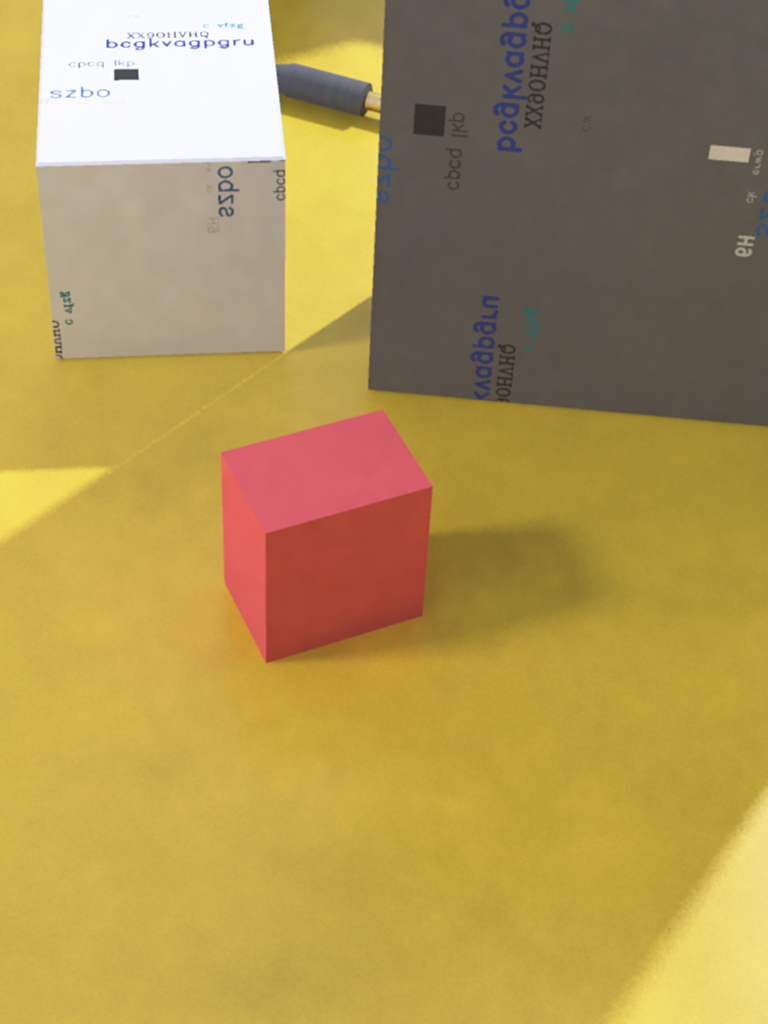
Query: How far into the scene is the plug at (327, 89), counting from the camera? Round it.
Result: 26 in.
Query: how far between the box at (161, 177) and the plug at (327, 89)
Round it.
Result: 6 in.
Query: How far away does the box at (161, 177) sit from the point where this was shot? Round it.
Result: 21 in.
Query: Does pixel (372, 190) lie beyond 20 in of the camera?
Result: Yes.
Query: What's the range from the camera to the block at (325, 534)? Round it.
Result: 18 in.
